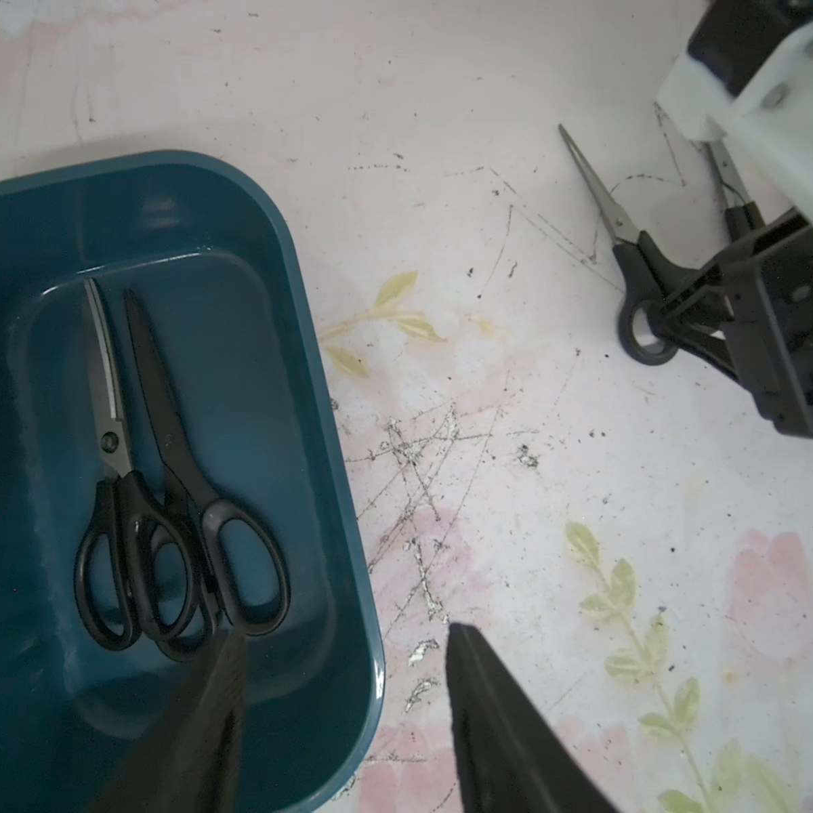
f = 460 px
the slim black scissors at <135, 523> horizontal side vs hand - left
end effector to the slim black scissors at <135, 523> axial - 11.3 cm
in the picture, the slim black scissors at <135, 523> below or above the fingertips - above
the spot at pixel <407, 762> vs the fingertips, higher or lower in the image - lower
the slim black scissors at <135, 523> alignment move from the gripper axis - left: 10.5 cm and down: 6.6 cm
